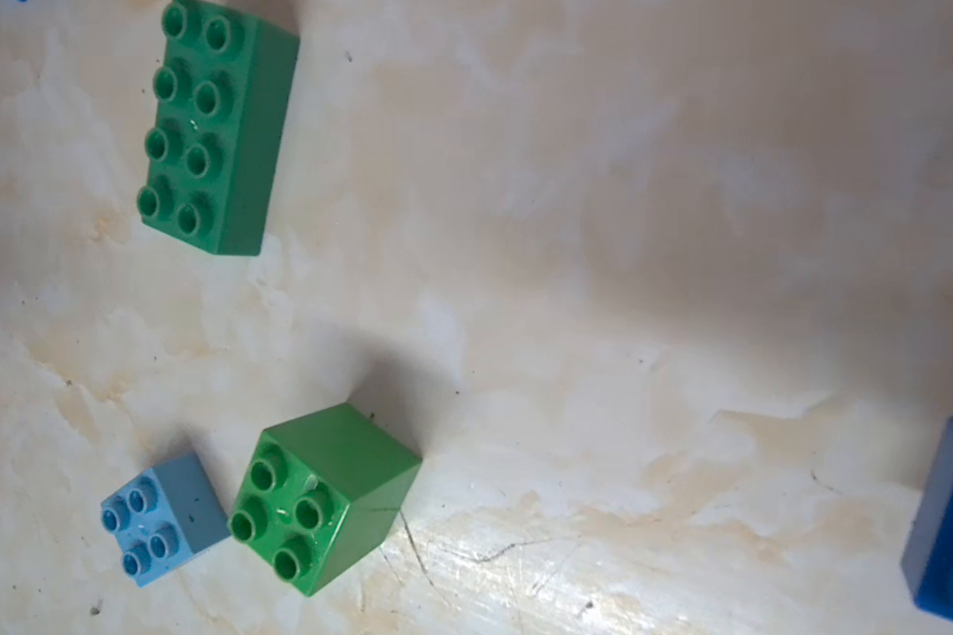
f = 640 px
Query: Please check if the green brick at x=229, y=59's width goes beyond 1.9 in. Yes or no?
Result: no
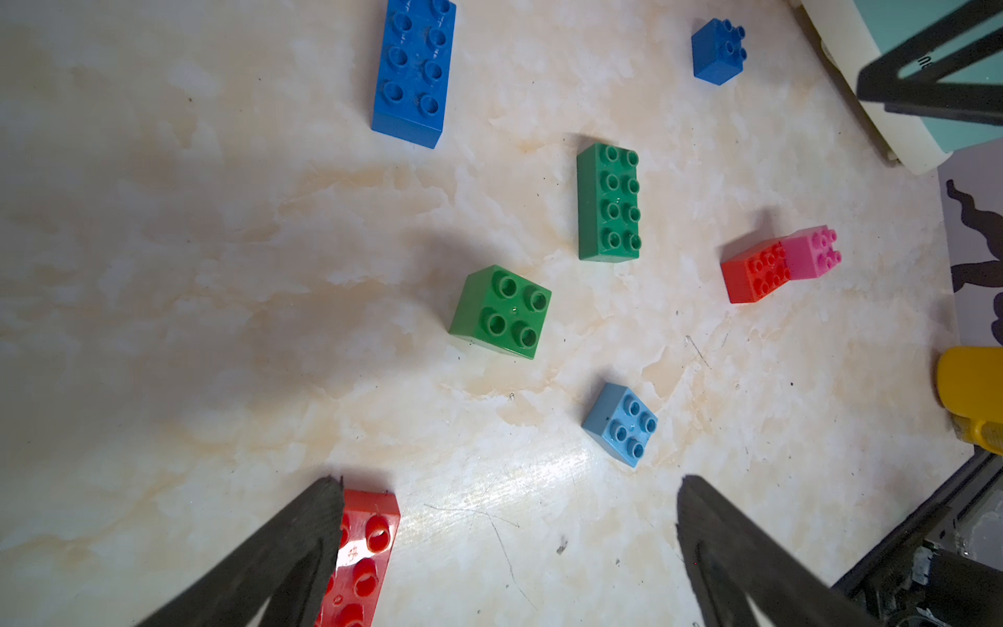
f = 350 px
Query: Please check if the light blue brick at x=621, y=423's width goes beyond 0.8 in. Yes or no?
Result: yes
